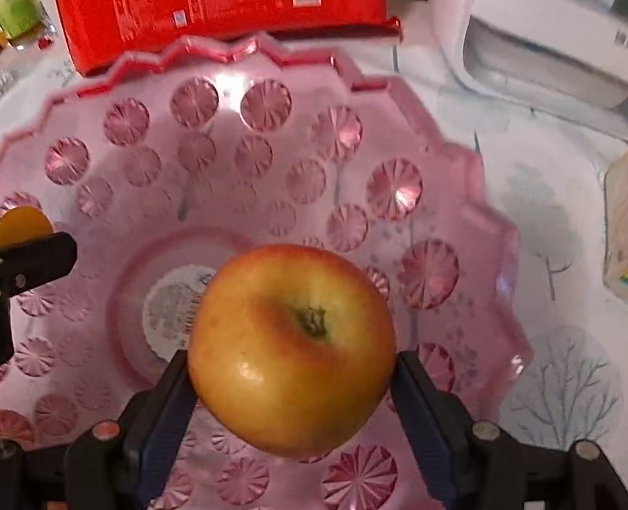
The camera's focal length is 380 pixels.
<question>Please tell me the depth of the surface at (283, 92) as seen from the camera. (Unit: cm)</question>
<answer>Its depth is about 18.6 centimetres.</answer>
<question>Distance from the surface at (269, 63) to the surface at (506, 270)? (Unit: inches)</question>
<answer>Straight line: 6.1 inches.</answer>
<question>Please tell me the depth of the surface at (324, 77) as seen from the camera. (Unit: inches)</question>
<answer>6.9 inches, roughly.</answer>
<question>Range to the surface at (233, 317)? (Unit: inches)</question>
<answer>Roughly 3.6 inches from the viewpoint.</answer>
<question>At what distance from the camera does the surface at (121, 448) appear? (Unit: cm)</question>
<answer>Roughly 6.8 centimetres.</answer>
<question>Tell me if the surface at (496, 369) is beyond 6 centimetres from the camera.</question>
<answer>Yes.</answer>
